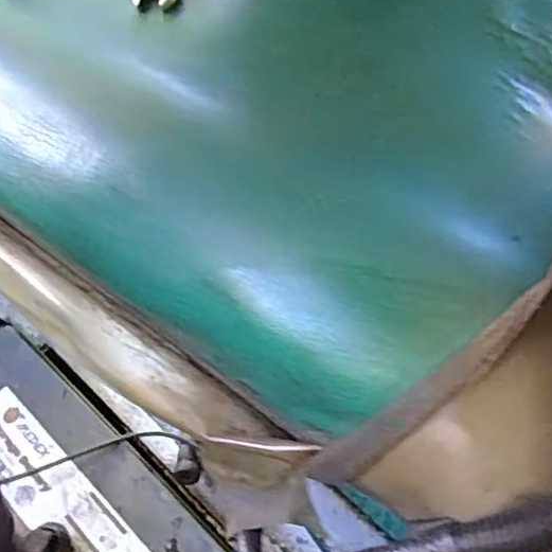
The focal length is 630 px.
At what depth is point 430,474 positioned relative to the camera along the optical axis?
0.792ft

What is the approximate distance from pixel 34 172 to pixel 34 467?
0.960 feet

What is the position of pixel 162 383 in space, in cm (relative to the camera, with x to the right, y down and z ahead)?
(-5.6, 5.3, 31.6)

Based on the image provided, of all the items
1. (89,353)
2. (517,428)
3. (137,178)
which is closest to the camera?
(517,428)

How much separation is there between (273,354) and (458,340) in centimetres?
7.3

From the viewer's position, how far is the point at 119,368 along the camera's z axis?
32.6 cm

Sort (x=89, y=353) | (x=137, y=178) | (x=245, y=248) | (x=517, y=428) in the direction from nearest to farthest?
(x=517, y=428), (x=245, y=248), (x=137, y=178), (x=89, y=353)

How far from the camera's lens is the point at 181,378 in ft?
1.031

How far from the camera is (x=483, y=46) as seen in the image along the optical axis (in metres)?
0.322

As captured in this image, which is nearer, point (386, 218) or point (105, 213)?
point (386, 218)

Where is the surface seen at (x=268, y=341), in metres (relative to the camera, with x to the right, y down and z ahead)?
(-0.003, 0.027, 0.260)

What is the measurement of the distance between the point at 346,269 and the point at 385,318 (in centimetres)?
2.5

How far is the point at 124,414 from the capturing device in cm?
60.4

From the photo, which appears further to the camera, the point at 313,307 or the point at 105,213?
the point at 105,213

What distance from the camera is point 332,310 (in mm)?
252

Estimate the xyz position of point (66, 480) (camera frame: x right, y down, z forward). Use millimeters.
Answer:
(-165, 161, 507)

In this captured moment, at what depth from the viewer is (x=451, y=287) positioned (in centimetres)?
25.2

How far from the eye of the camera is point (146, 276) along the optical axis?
29.0cm

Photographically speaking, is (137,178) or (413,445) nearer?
(413,445)

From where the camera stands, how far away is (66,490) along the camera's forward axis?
1.649 feet

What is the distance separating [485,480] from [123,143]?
22.0cm

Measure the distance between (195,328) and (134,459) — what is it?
0.893 feet

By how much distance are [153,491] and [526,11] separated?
0.417 meters
